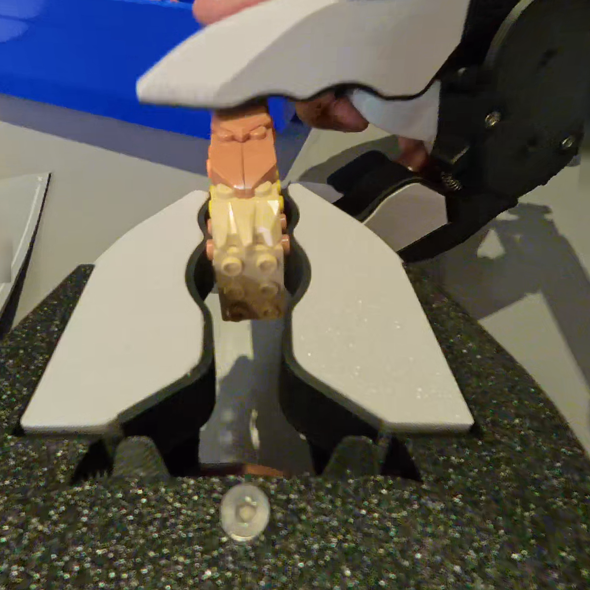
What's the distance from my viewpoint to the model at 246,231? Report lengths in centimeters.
9 cm.
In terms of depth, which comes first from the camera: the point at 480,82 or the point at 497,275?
The point at 480,82.
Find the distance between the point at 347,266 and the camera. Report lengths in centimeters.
10 cm.
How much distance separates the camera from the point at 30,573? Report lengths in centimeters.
5 cm.
